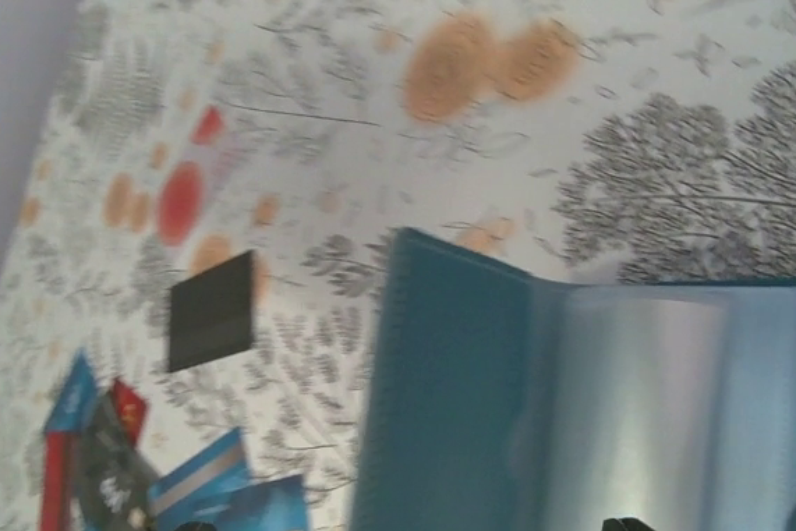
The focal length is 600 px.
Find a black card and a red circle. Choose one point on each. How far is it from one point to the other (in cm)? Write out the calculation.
Black card: at (212, 324), depth ≈ 32.7 cm
Red circle: at (179, 208), depth ≈ 36.9 cm
Difference across the image ≈ 8.0 cm
Depth difference = 36.9 − 32.7 = 4.2 cm
Straight-line distance = √(difference across the image² + depth difference²) = √(8.0² + 4.2²) = 9.0 cm
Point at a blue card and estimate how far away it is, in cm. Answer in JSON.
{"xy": [257, 514], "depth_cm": 27.8}
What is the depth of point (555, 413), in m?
0.179
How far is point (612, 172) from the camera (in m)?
0.192
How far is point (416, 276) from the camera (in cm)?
14.9
